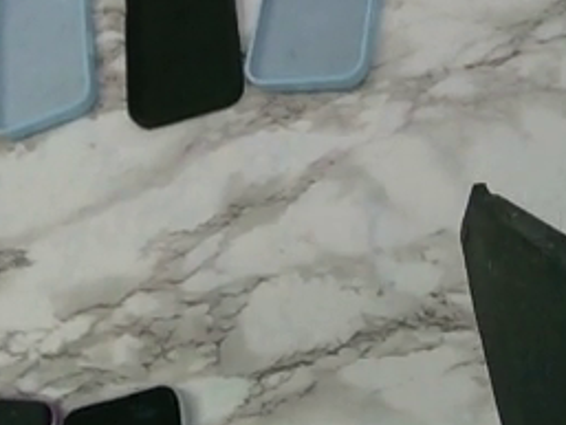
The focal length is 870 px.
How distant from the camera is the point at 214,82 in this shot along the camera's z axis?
0.531 meters

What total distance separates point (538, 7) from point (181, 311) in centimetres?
26.3

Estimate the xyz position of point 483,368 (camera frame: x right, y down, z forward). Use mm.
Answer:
(93, 72, 418)

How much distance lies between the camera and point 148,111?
1.766ft

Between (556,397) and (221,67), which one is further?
(221,67)

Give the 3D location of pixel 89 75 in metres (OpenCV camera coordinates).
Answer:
(-0.128, -0.090, 0.561)

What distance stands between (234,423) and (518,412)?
33.2 cm

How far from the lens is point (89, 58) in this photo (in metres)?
0.569

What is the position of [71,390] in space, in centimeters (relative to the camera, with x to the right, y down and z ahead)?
(-11.5, 9.6, 47.9)

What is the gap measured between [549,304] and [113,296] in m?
0.407

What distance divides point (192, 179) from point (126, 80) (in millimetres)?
96

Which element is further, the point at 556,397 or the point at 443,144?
the point at 443,144

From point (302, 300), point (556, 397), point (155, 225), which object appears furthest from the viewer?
point (155, 225)

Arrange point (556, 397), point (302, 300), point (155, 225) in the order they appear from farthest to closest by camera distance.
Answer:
point (155, 225), point (302, 300), point (556, 397)

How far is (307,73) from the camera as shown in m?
0.516

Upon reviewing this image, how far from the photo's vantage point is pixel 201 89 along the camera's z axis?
53.2cm

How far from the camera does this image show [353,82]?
50.0 cm

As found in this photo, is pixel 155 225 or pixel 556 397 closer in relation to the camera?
pixel 556 397

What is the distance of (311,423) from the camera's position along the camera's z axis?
43.2 cm

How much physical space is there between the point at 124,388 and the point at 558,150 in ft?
0.849

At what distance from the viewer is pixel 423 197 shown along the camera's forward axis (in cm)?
46.2

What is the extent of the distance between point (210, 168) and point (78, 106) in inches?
4.26

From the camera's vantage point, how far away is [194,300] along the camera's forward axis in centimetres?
47.9
